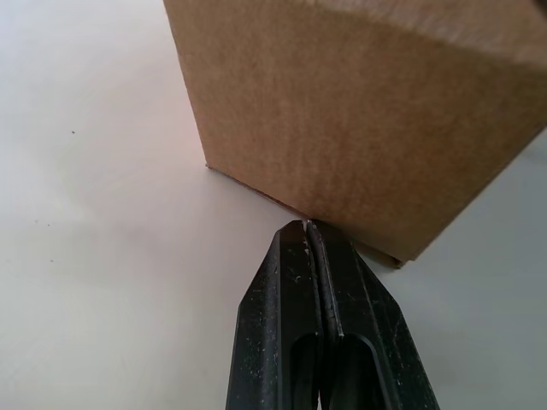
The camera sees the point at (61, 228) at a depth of 4 inches.
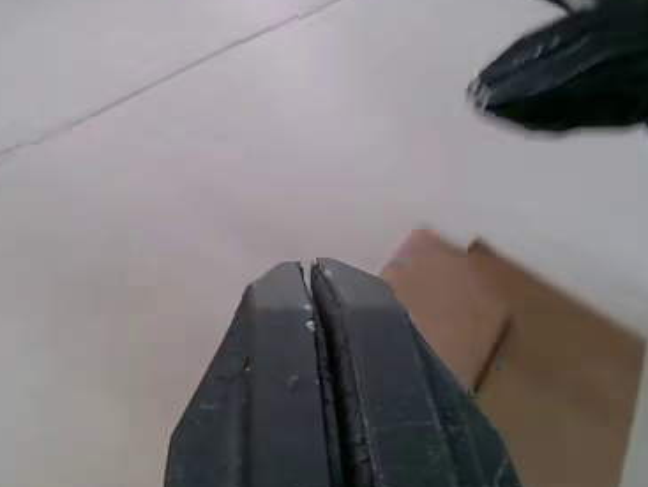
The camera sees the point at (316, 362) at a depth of 3 inches.
